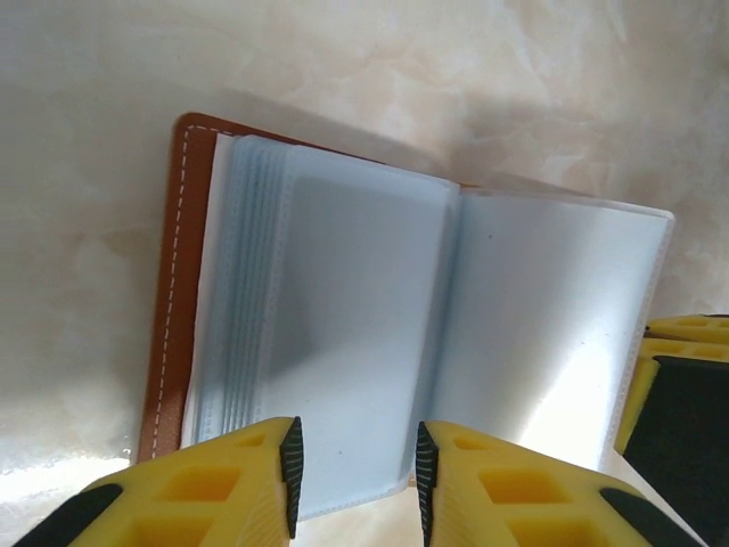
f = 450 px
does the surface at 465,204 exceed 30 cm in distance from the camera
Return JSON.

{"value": false}

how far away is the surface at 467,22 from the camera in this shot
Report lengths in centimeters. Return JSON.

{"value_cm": 14.1}

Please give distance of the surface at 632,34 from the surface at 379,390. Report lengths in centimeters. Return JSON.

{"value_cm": 17.2}

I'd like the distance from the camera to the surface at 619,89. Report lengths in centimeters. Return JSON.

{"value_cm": 17.8}

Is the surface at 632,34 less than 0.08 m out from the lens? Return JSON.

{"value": false}

